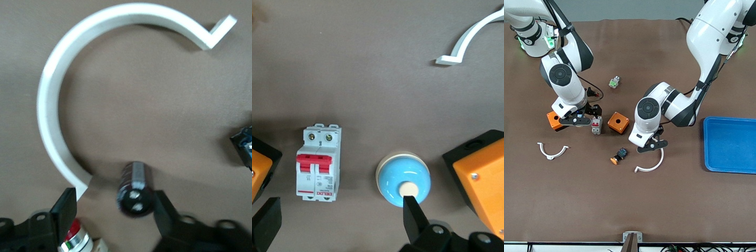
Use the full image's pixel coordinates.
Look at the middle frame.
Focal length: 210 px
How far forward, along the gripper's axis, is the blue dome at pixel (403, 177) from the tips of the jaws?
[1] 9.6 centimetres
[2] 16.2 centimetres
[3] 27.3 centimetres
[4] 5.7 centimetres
4
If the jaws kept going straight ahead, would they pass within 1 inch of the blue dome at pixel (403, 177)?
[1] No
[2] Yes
1
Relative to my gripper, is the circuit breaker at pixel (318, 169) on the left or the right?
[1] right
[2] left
2
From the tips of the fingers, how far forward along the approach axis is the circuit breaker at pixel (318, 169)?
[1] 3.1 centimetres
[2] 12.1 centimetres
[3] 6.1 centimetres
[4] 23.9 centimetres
1
